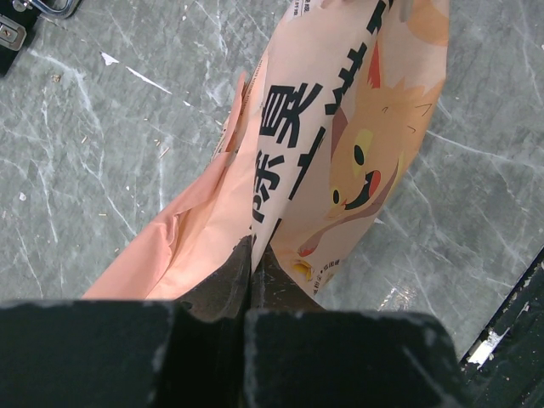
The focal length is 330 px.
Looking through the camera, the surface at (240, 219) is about 170 mm away.
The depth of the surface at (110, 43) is 340 mm.
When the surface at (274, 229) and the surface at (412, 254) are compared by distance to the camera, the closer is the surface at (274, 229).
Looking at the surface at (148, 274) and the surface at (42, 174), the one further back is the surface at (42, 174).
